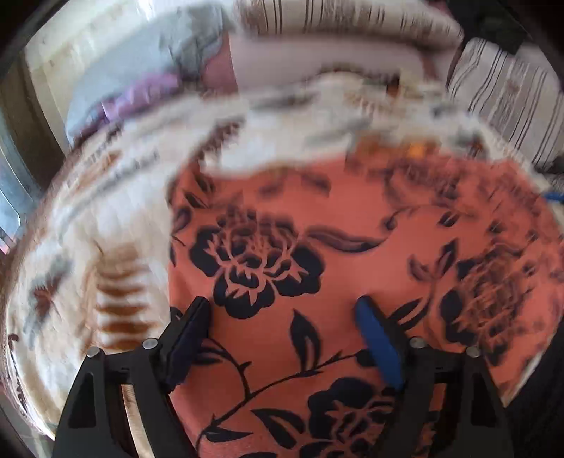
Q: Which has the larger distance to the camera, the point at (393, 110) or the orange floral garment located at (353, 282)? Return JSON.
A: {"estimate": "point at (393, 110)"}
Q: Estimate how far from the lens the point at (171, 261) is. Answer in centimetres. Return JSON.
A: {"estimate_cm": 12.6}
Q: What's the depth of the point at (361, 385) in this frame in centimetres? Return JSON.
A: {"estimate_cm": 7.8}
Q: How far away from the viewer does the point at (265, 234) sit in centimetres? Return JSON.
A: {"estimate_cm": 13.7}
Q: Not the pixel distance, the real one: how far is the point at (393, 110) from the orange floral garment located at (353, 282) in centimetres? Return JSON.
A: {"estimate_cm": 40.3}
